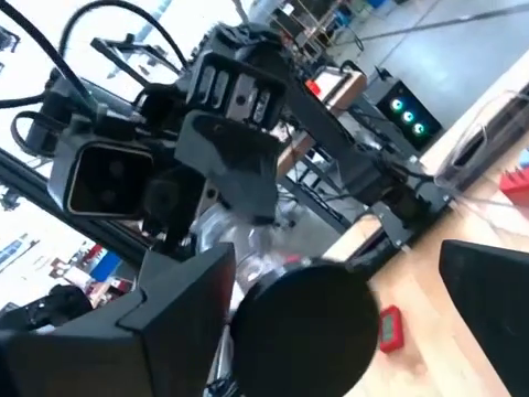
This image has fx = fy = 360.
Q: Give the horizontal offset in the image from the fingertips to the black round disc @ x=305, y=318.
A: Estimate: 11 mm to the left.
